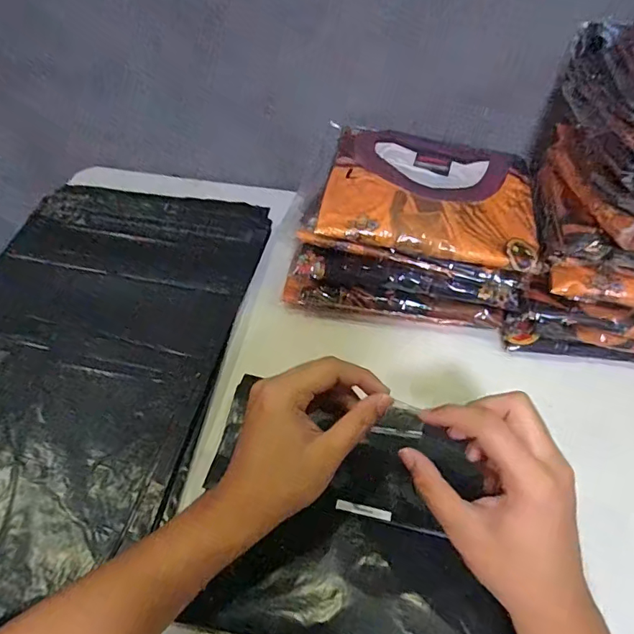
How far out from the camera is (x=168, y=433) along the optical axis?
446mm

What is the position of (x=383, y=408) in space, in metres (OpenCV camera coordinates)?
(0.048, 0.067, 0.350)

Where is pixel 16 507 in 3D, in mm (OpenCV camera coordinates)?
(-250, 159, 401)

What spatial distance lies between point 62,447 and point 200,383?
13.2 centimetres

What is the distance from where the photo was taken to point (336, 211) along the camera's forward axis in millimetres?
487

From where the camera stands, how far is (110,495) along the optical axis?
0.406 meters

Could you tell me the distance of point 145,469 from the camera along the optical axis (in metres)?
0.423

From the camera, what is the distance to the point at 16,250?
1.897 ft

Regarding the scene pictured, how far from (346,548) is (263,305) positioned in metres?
0.285

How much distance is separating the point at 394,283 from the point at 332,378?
0.671 ft

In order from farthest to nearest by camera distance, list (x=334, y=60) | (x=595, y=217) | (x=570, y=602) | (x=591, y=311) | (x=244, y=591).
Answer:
1. (x=334, y=60)
2. (x=591, y=311)
3. (x=595, y=217)
4. (x=244, y=591)
5. (x=570, y=602)

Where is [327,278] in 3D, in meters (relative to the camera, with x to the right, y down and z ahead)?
(0.011, -0.042, 0.524)

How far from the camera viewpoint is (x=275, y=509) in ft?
1.061

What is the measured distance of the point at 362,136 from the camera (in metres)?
0.569

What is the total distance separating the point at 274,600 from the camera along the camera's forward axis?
354 mm

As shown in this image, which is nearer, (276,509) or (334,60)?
(276,509)

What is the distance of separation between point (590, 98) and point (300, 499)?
43.6 cm

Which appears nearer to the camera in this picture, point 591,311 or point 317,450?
point 317,450

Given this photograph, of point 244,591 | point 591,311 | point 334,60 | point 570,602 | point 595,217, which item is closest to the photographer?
point 570,602

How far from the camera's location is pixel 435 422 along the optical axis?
32.4 centimetres

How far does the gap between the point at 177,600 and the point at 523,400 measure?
0.263 m

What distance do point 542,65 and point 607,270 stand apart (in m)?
0.254

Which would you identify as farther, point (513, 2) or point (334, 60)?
point (334, 60)
